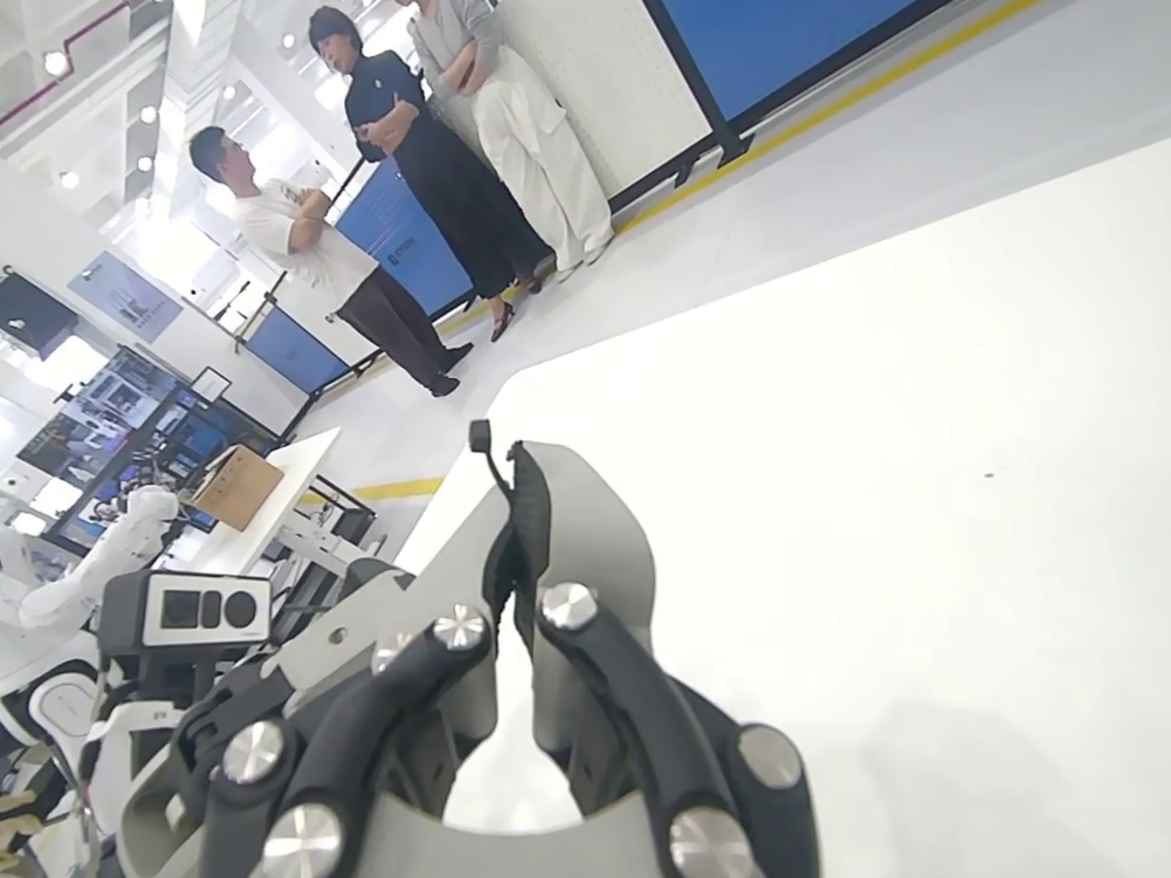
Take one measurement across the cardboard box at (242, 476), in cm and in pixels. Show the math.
Actual size ≈ 22.4 cm
Edge pixels: (213, 516), (258, 455)
Apparent size = √((258 − 213)² + (516 − 455)²) = 76 px
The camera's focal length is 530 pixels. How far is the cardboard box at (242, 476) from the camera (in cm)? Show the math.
Distance = focal length × actual size / apparent size = 530 × 22.4 / 76 = 156.2 cm
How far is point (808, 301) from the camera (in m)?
0.402
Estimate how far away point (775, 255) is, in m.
1.645
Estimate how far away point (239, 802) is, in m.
0.064
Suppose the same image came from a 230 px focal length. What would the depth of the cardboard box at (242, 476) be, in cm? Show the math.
Distance = focal length × actual size / apparent size = 230 × 22.4 / 76 = 67.8 cm
